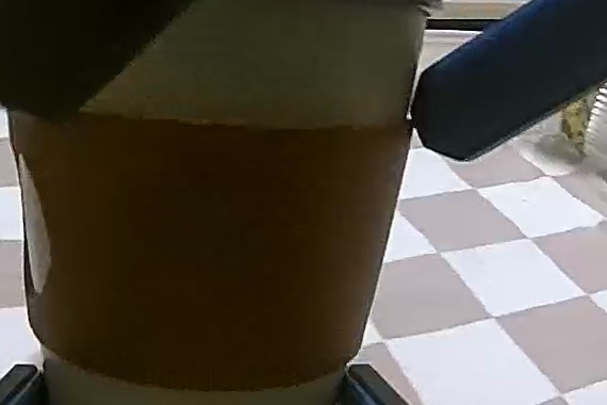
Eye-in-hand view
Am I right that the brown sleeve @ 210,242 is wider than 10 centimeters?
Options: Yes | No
No
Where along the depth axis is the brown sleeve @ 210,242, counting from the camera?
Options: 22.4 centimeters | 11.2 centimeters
11.2 centimeters
